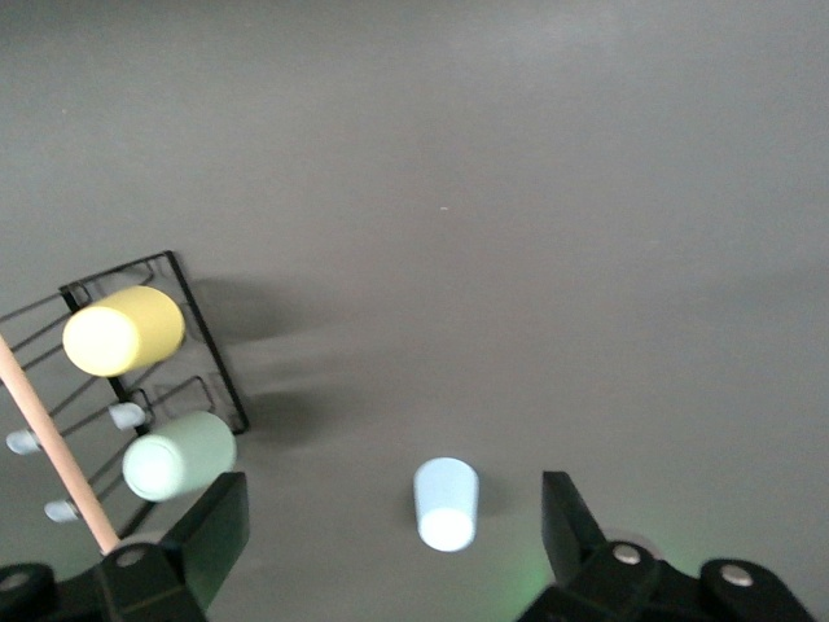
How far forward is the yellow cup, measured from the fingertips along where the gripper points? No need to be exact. 24 cm
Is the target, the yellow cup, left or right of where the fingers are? Left
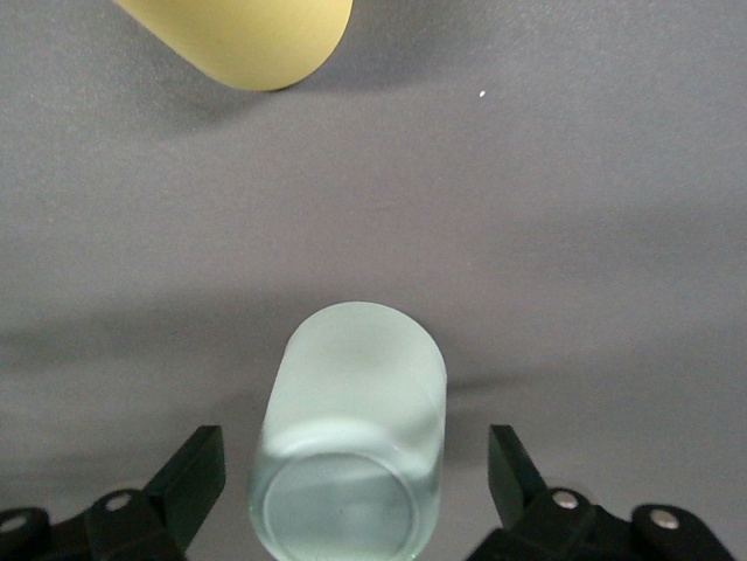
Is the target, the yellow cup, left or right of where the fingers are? Left
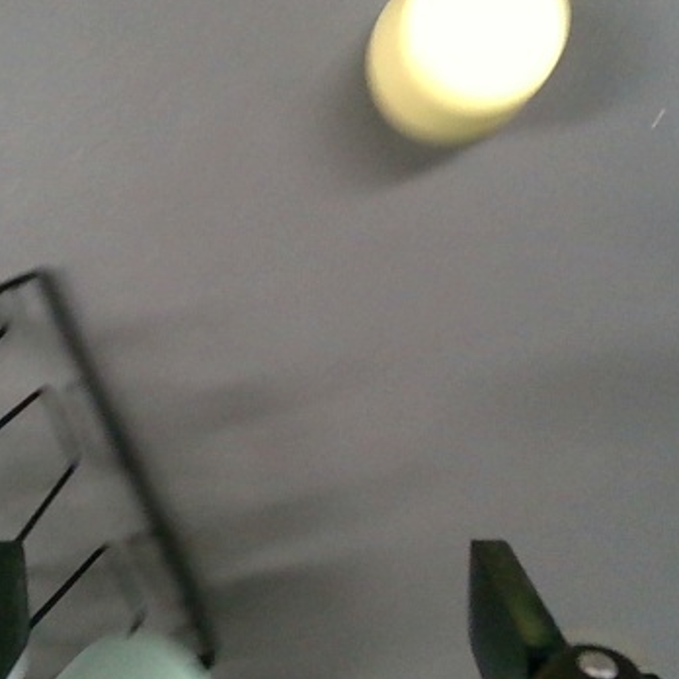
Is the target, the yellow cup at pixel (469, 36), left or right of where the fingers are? Right
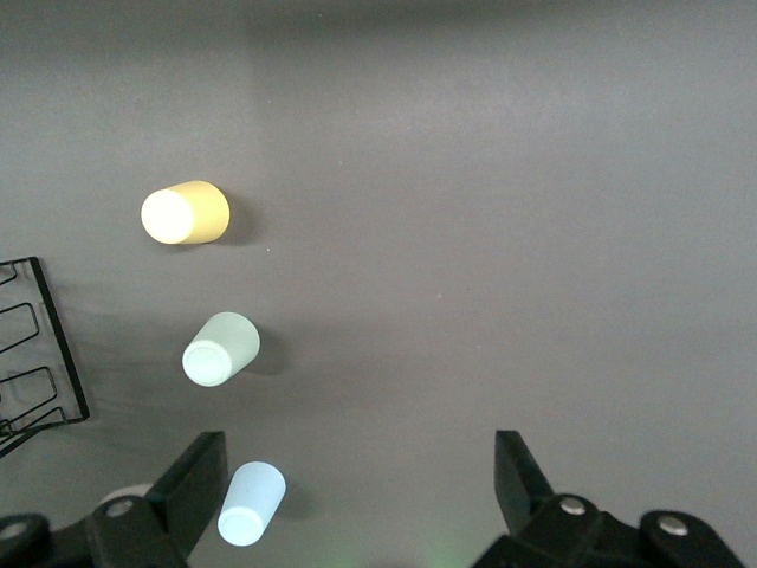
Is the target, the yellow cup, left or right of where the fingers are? Left
